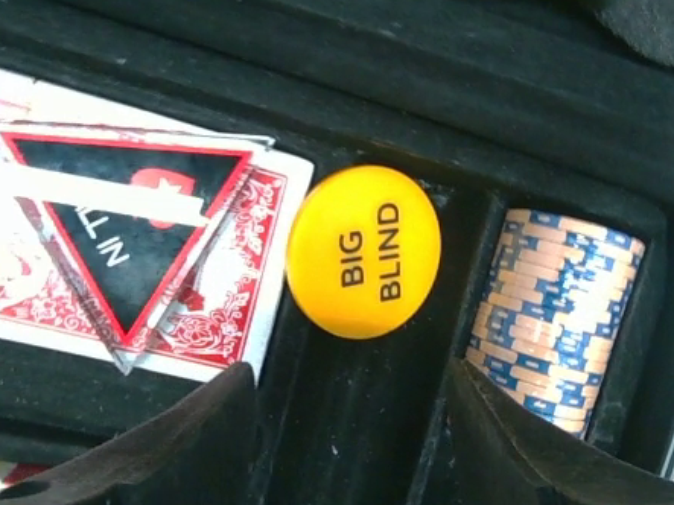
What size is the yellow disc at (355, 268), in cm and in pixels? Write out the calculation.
True span ≈ 4.8 cm
Edges: (325, 329), (402, 174)
Apparent span = √((402 − 325)² + (329 − 174)²) = 173 px
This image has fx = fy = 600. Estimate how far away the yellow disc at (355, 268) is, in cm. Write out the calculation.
Distance from the camera = focal length × true span / apparent span = 600 × 4.8 / 173 = 16.6 cm
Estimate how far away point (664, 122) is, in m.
0.138
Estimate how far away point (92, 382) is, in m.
0.170
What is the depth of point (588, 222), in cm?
16.3
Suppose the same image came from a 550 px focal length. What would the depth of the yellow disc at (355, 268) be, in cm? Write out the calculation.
Distance from the camera = focal length × true span / apparent span = 550 × 4.8 / 173 = 15.3 cm
